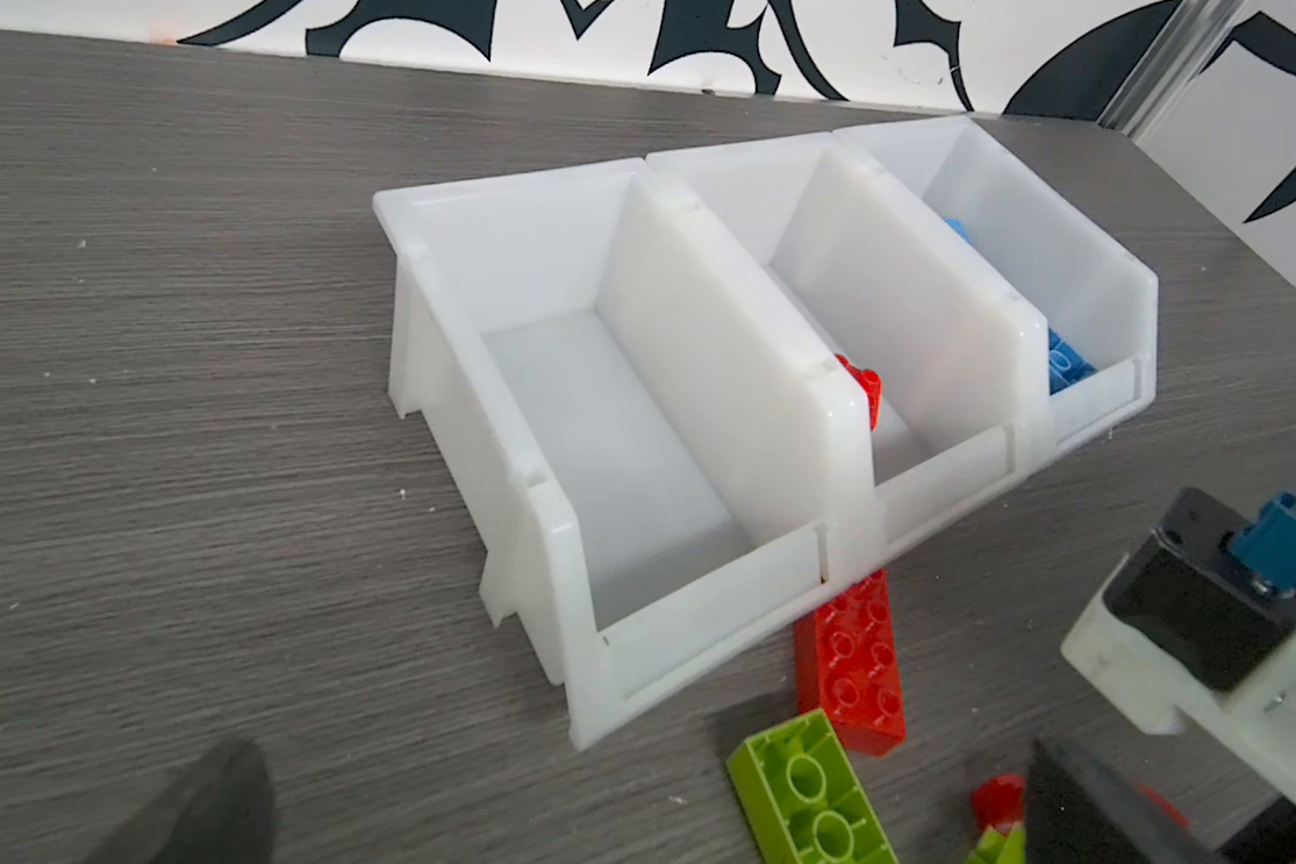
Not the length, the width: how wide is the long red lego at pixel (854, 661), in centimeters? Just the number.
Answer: 4
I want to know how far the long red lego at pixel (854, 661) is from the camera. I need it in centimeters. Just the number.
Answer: 28
